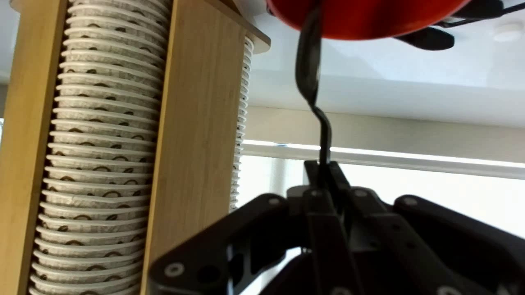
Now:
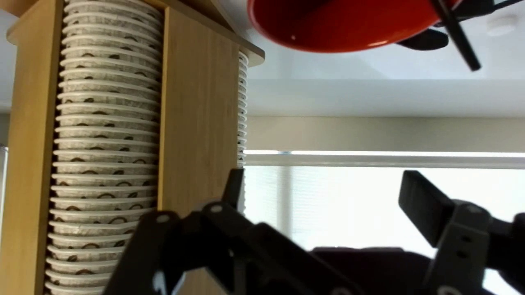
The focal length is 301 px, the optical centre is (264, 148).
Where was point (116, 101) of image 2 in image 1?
[119, 75]
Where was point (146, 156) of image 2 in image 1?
[145, 132]
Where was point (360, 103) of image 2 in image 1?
[360, 101]
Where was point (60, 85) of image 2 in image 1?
[62, 54]
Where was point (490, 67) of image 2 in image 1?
[491, 74]
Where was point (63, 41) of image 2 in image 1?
[69, 10]
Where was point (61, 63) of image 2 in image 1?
[66, 32]
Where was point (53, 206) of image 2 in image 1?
[47, 175]
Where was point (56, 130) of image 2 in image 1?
[56, 99]
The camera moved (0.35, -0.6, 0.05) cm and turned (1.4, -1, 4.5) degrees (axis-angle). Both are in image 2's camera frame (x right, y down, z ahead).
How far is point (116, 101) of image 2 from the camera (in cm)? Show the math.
Match in image 1: (119, 75)
Lens distortion: small
Corrected for the turn = (119, 75) rotated by (-1.4, 1, -4.5) degrees = (121, 95)
Shift in y = 95 − 101 = -6 px, too small to triangulate
Depth ≈ 24.6 cm
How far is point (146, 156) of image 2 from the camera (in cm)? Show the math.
Match in image 1: (145, 132)
Lens distortion: small
Corrected for the turn = (145, 132) rotated by (-1.4, 1, -4.5) degrees = (151, 149)
Shift in y = 149 − 156 = -7 px, too small to triangulate
Depth ≈ 25.9 cm
